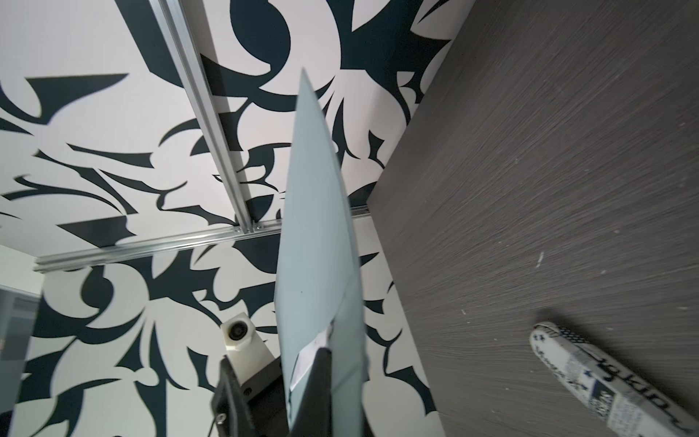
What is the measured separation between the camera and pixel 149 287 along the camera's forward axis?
690 millimetres

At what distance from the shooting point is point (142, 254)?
0.72 metres

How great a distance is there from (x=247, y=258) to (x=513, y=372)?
67.8 cm

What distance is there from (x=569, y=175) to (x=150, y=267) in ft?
3.05

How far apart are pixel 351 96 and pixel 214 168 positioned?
0.33 meters

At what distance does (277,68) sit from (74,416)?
83.5cm

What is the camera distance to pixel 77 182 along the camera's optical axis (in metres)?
0.48

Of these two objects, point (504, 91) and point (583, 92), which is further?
point (504, 91)

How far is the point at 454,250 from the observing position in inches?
18.10

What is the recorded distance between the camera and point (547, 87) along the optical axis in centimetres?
27.7

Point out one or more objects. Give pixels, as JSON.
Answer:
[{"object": "white scrap", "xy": [308, 354]}]

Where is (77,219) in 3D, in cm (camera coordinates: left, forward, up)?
(60.2, 56.7, 0.2)

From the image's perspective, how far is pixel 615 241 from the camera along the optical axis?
24.1cm

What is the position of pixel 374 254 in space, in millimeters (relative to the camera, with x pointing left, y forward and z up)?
(-123, 803, -102)

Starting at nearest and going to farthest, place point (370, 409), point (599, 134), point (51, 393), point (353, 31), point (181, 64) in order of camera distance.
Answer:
point (370, 409)
point (599, 134)
point (181, 64)
point (353, 31)
point (51, 393)

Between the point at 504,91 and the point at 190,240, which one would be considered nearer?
the point at 504,91

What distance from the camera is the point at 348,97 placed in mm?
471

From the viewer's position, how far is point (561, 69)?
0.26m
